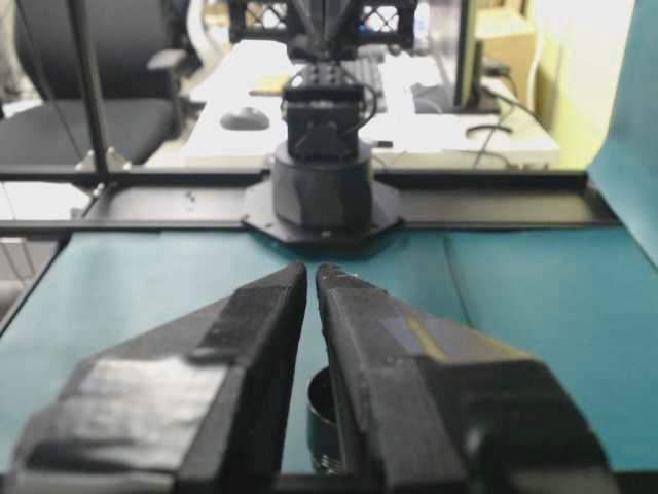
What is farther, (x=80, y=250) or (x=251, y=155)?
(x=251, y=155)

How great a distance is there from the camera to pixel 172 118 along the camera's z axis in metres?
2.096

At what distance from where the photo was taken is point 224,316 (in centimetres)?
8.4

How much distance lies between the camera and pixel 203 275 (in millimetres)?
753

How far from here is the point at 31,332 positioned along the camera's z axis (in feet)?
2.110

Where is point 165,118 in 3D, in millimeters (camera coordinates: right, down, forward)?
(-571, -512, 2068)

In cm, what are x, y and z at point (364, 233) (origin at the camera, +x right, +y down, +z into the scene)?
(2.8, -5.6, 82.4)

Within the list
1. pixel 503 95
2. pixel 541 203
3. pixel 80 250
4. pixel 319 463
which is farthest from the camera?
pixel 503 95

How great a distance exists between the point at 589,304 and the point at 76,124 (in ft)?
5.787

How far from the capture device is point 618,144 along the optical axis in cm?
95.5

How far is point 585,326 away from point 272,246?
385 millimetres

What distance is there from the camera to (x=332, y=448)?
0.433 meters

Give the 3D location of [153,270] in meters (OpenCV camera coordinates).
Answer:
(-0.223, -0.009, 0.763)

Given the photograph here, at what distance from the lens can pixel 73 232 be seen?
87.2cm

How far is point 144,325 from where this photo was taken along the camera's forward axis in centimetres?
65.7

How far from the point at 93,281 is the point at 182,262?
105 mm

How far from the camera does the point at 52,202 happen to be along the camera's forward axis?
38.67 inches

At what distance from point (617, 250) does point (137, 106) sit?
5.865 ft

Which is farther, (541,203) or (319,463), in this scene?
(541,203)

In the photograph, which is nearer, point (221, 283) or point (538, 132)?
point (221, 283)

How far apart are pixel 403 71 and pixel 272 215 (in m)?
1.078

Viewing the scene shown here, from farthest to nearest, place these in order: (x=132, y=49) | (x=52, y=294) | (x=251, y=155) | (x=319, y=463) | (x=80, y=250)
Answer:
1. (x=132, y=49)
2. (x=251, y=155)
3. (x=80, y=250)
4. (x=52, y=294)
5. (x=319, y=463)

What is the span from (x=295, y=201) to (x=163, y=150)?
4.371ft
